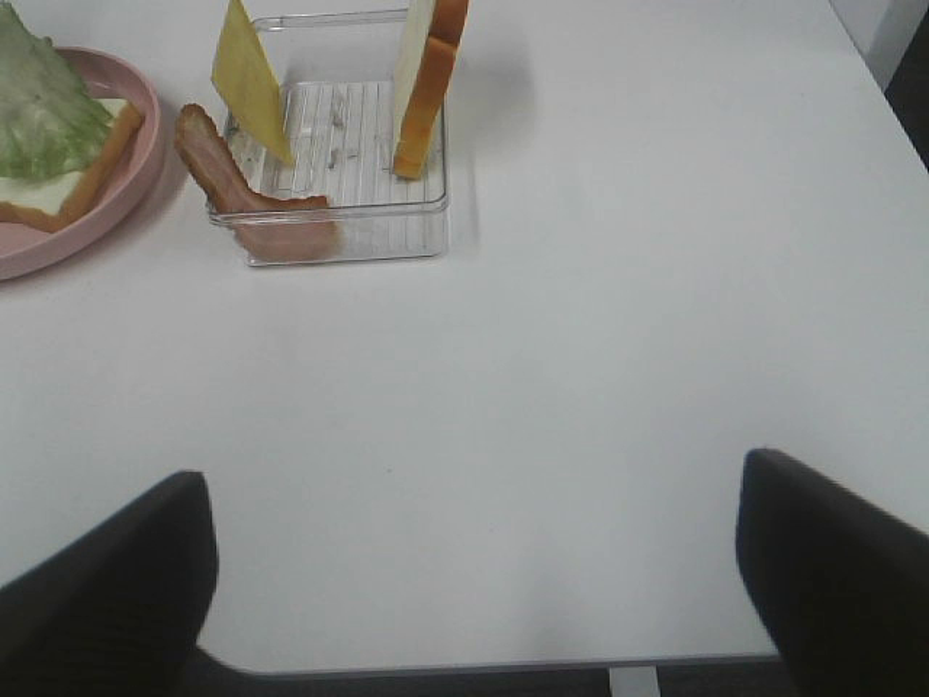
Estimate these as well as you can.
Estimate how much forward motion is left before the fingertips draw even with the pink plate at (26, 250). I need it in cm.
30.5 cm

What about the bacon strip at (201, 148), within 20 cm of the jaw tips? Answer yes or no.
No

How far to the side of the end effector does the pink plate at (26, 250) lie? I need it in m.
0.241 m to the left

